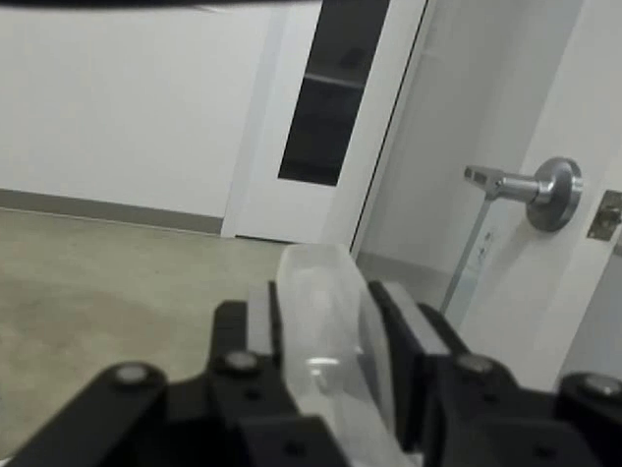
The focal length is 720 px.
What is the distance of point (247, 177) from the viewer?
3.518 metres

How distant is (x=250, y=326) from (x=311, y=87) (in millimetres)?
3394

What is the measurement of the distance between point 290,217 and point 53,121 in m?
1.265

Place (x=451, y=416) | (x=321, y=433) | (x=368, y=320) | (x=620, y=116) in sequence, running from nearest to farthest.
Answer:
(x=321, y=433), (x=451, y=416), (x=368, y=320), (x=620, y=116)

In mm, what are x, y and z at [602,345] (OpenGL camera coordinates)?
(363, -143, -989)

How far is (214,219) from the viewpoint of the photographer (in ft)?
11.564

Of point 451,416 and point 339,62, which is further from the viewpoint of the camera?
point 339,62

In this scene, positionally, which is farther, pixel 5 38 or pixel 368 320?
pixel 5 38

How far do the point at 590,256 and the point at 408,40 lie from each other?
0.715 m

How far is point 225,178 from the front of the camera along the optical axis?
3473mm

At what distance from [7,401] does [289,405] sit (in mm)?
1862

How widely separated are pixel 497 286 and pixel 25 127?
2583 mm

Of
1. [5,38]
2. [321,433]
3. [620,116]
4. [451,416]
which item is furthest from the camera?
[5,38]

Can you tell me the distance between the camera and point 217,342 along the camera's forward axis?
0.465ft

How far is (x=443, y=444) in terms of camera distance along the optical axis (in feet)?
0.450

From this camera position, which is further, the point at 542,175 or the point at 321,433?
the point at 542,175

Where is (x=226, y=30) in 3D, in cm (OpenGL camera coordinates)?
(-38.0, 90.3, -322.3)

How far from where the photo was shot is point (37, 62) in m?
2.985

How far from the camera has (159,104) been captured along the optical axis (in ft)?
10.627

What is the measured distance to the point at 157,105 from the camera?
323.5 centimetres

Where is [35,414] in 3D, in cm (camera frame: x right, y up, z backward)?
(-69.5, -46.1, -173.5)

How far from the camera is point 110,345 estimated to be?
7.139 ft

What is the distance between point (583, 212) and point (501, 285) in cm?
17.4
